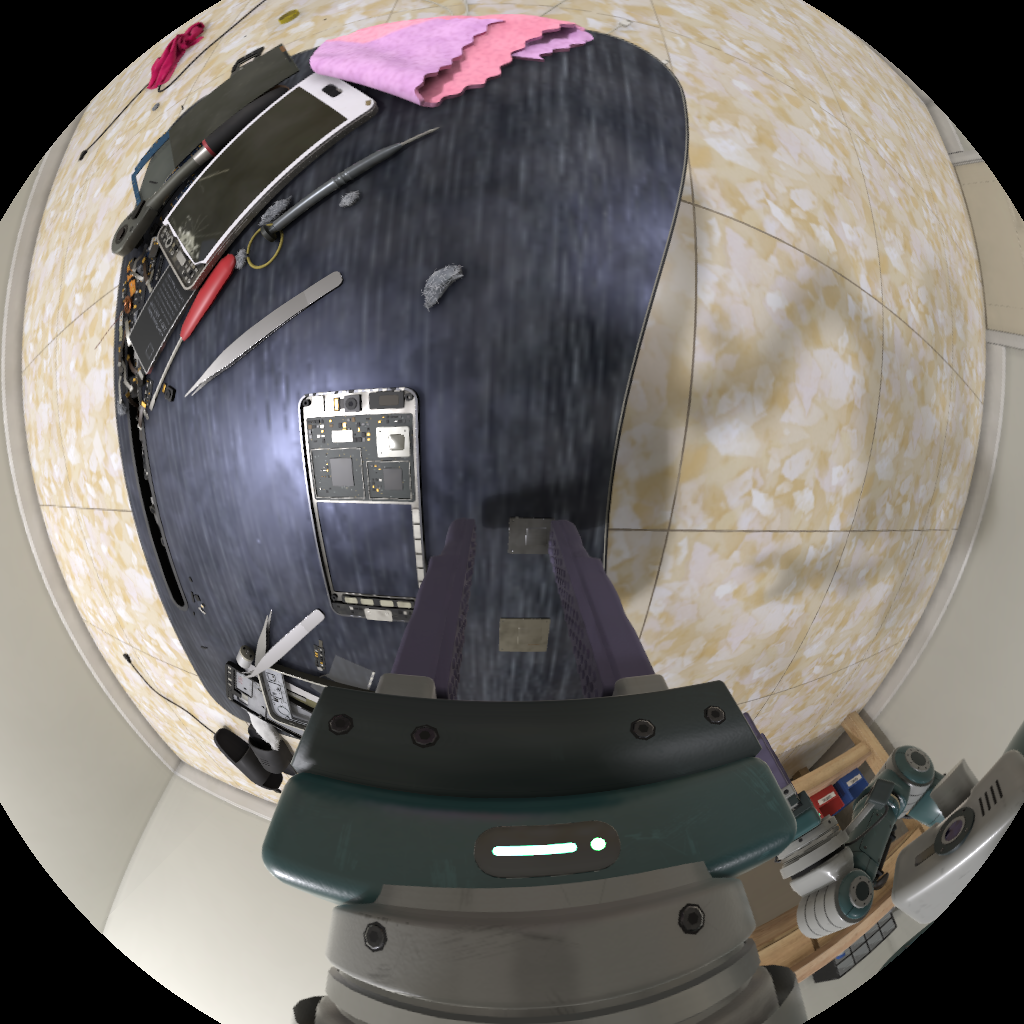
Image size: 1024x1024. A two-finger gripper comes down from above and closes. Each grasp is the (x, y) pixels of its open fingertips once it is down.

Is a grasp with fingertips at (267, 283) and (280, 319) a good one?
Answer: No

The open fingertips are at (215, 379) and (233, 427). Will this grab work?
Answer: No

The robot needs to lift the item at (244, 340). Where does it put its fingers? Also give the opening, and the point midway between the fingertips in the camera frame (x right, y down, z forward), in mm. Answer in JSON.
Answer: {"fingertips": [[229, 328], [245, 375]], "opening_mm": 32, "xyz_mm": [-154, -90, 143]}

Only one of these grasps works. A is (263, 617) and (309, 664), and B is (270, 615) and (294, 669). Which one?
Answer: A

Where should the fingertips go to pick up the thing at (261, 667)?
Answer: [[270, 627], [301, 656]]

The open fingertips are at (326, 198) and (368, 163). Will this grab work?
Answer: No

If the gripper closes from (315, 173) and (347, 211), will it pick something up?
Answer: Yes

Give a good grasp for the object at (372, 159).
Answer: [[337, 166], [357, 195]]

